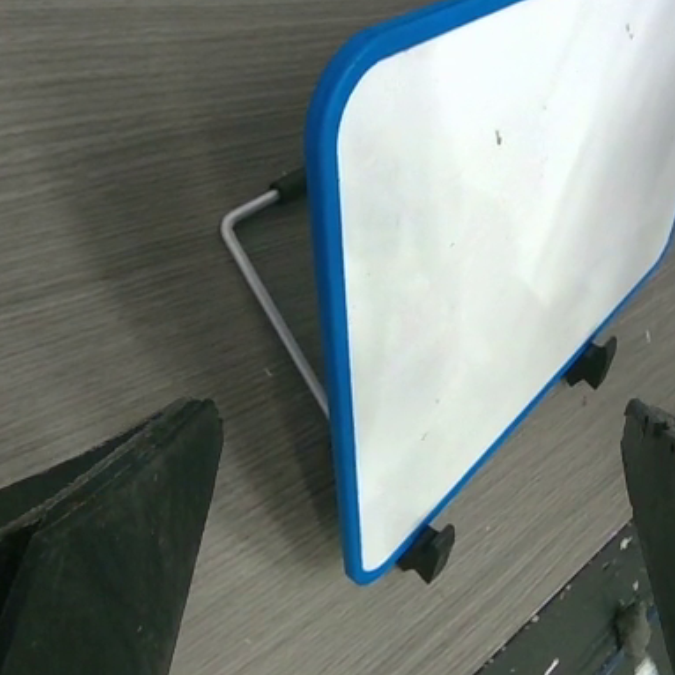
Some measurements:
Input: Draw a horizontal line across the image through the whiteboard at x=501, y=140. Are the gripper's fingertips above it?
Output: No.
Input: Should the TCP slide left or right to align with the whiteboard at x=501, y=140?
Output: Right!
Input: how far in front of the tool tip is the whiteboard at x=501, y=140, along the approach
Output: The whiteboard at x=501, y=140: 9.0 centimetres.
